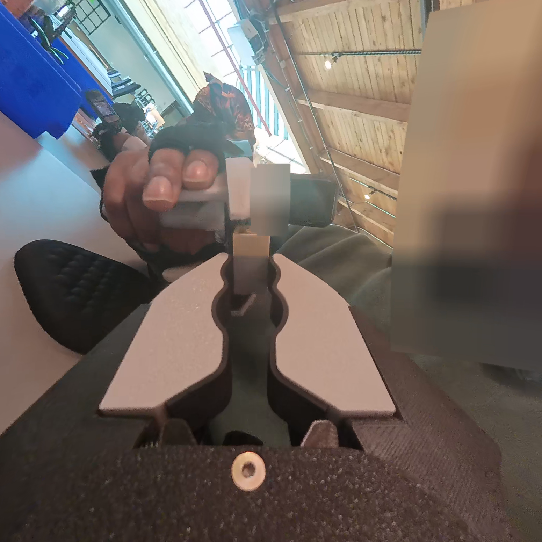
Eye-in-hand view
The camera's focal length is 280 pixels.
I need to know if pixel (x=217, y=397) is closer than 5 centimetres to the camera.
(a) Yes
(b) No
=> b
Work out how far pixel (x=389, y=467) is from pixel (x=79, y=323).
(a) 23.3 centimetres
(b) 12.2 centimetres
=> a
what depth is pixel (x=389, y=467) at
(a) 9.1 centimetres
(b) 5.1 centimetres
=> b
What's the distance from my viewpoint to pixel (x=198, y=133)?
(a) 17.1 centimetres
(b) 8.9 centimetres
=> a
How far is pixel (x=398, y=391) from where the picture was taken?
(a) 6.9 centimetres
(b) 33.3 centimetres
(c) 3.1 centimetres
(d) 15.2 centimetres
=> a
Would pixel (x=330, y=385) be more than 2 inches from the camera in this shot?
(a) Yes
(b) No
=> a
